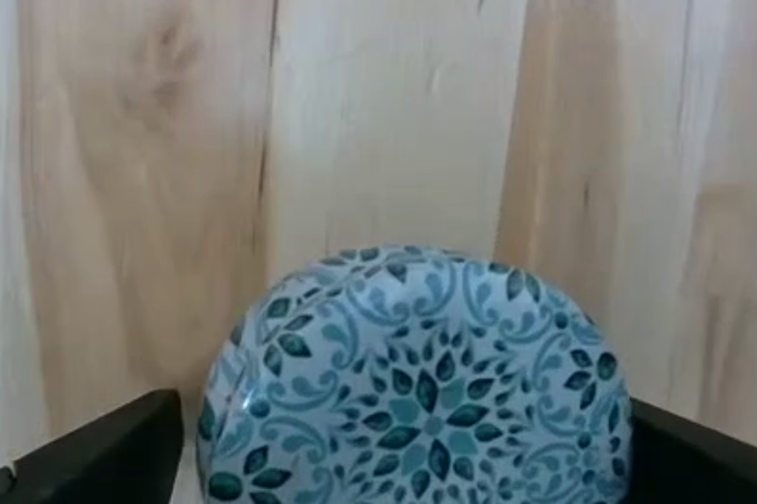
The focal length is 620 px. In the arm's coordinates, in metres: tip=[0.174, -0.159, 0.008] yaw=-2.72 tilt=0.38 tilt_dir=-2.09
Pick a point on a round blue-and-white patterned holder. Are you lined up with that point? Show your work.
Round blue-and-white patterned holder: at (417, 459)
Where the gripper would land: (388, 416)
Error right in the picture ≈ -0.008 m, ignoring height (the point only appears right of the landing spot because of the viewpoint)
Error up in the picture ≈ 0.004 m
Picture right, in the arm's axes = (cos(yaw), sin(yaw)) = (cos(-2.72), sin(-2.72)) = (-0.912, -0.409)
Picture up, in the arm's axes = (-sin(yaw), cos(yaw)) = (0.409, -0.912)
Move = error right * picture right + error up * picture up = -0.008 * (-0.912, -0.409) + 0.004 * (0.409, -0.912) = (0.009, 0.000) m
New position = tip + move = (0.174, -0.159) + (0.009, 0.000) = (0.183, -0.159) m
Distance to move = sqrt(0.009^2 + 0.000^2) = 0.009 m
Lined up (within 0.02 m)? 0.009 < 0.02, so yes
